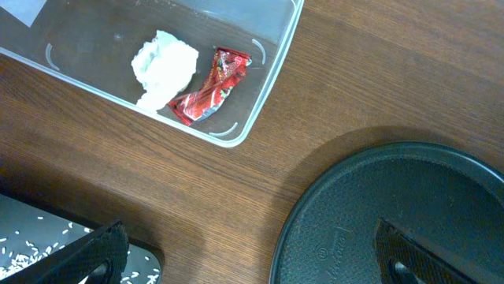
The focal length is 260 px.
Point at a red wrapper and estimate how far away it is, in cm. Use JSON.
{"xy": [194, 106], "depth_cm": 29.7}
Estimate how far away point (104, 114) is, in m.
0.324
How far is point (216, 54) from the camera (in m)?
0.320
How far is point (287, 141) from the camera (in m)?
0.332
